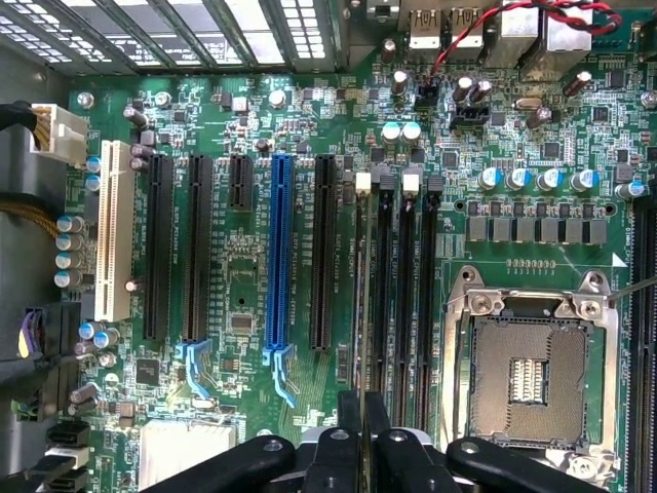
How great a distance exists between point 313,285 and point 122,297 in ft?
0.306

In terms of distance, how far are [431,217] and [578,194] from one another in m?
0.068

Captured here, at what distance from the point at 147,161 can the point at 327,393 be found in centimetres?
14.4

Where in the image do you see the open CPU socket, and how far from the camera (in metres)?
(529, 375), 0.184 metres

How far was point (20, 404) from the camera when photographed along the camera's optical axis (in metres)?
0.164

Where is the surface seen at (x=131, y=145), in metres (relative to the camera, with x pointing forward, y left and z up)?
(0.195, 0.095, 0.052)

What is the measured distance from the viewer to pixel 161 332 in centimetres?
19.5

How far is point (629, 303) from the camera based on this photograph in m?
0.181

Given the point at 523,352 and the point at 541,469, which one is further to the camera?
the point at 523,352

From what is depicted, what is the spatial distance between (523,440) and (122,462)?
7.70 inches

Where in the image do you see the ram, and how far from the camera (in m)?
(362, 298), 0.190 m

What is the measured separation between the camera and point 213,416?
199 millimetres

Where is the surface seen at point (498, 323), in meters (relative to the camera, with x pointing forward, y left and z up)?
(0.185, -0.078, -0.033)

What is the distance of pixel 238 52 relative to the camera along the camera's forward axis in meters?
0.181

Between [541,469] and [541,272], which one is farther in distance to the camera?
[541,272]

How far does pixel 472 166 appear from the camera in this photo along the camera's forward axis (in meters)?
0.188

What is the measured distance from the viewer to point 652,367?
0.177 metres

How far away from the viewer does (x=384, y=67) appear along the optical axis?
0.634ft

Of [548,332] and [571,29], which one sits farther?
[548,332]
